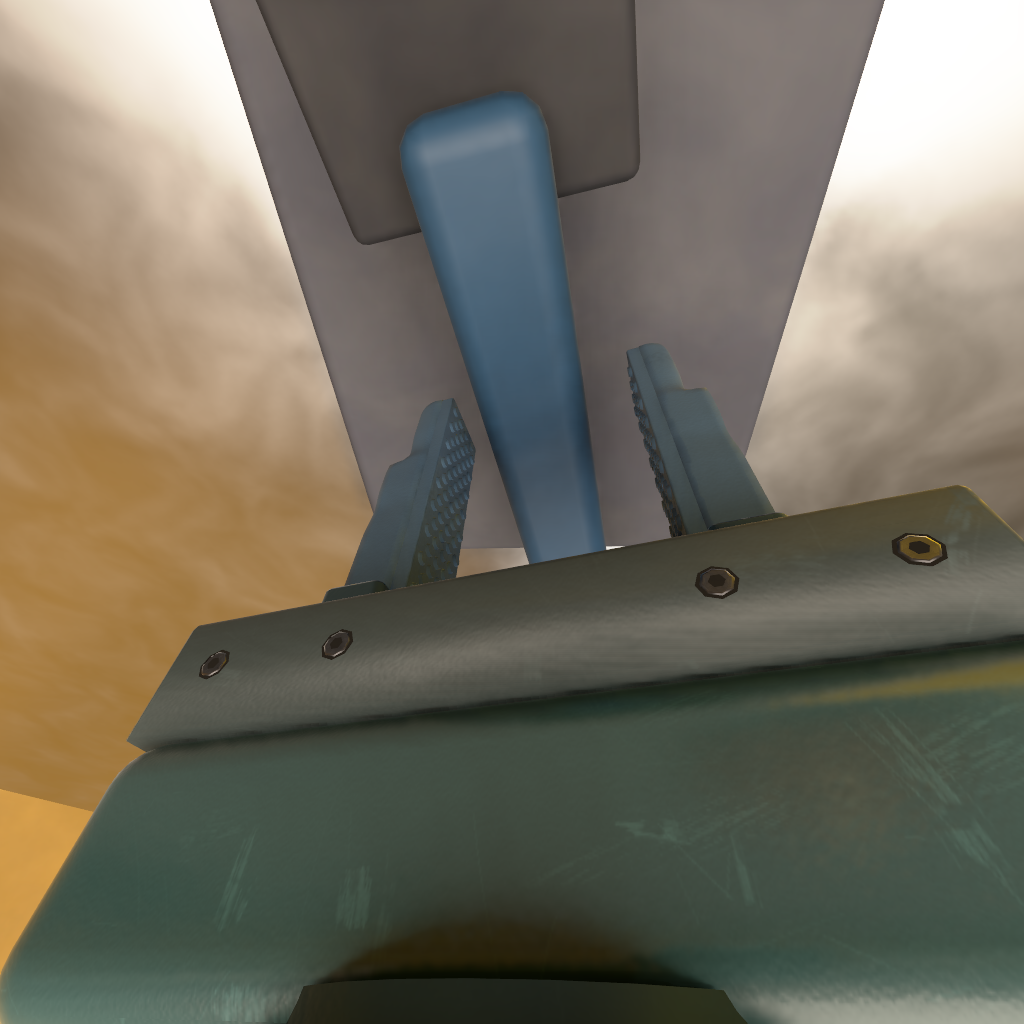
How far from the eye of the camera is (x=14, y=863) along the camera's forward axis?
2.663 feet

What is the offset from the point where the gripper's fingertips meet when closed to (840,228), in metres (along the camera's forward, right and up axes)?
(0.005, 0.092, 0.055)

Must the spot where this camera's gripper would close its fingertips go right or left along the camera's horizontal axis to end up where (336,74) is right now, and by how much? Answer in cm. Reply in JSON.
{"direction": "left", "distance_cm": 4.1}

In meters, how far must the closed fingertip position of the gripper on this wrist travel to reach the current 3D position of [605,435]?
0.05

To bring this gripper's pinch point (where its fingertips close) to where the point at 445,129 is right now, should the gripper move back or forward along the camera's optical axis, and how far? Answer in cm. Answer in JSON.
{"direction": "back", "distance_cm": 6.3}

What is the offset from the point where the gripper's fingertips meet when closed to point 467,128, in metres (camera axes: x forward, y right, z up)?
(-0.064, -0.017, 0.033)

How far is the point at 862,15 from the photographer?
0.12 m

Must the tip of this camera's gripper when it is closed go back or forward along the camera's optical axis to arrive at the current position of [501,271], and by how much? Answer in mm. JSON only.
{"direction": "back", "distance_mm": 48}

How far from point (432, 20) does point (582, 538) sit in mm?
123

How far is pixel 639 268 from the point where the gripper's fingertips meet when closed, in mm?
51

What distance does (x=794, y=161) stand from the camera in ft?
0.44

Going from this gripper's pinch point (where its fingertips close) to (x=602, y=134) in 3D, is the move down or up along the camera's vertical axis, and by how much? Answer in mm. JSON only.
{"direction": "up", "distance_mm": 39}

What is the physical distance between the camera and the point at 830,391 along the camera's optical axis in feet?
0.62

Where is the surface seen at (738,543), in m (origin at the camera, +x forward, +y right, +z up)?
(0.061, 0.028, -0.004)

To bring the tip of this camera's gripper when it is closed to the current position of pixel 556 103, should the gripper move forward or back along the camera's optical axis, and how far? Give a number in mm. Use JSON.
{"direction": "back", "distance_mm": 58}

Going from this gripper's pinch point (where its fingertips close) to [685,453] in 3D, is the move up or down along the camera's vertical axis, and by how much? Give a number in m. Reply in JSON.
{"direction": "down", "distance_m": 0.021}

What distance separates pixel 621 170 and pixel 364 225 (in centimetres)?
5.4

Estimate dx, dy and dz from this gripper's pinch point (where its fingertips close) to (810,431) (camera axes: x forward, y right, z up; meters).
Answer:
(0.052, 0.111, 0.000)

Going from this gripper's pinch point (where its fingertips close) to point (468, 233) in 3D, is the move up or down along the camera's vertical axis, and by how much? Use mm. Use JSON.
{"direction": "up", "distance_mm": 21}

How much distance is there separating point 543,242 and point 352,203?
0.135 feet
